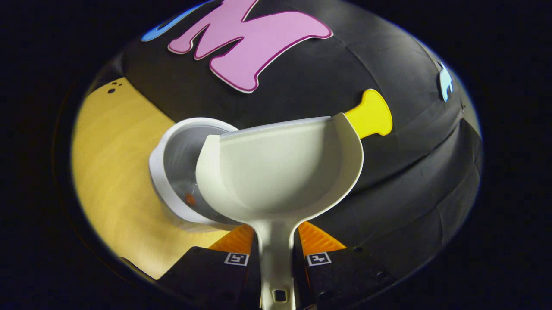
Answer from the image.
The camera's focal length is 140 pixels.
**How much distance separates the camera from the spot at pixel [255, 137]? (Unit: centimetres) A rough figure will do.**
19

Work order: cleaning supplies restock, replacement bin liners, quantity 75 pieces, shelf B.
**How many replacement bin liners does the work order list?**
75 pieces

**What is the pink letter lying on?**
It is on a black, fabric-like surface with some creases.

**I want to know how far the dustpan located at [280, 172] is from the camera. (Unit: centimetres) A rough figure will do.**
17

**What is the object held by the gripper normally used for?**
It looks like a dustpan or scoop, which is used for collecting swept-up debris.

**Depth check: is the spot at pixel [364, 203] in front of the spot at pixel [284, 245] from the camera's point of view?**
No.

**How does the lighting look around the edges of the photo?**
Very dark, almost black

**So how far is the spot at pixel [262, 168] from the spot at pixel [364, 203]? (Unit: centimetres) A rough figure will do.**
47

